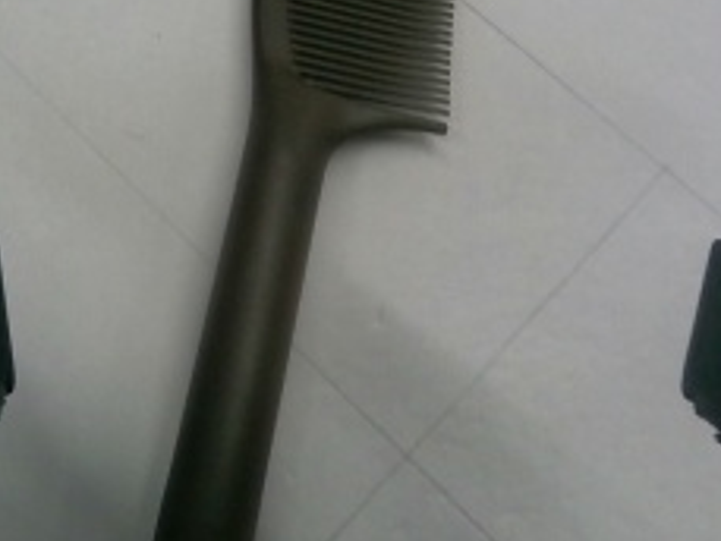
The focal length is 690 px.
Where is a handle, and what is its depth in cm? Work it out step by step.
Location: (221, 460)
Opposite edges: (203, 341), (284, 357)
Apparent size = sqrt((284 - 203)^2 + (357 - 341)^2) = 83 px
Actual size: about 1.7 cm
Distance from the camera = focal length * actual size / apparent size = 690 * 1.7 / 83 = 14.1 cm
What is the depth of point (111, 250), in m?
0.158
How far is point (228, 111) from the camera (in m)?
0.167
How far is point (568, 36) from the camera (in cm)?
17.2
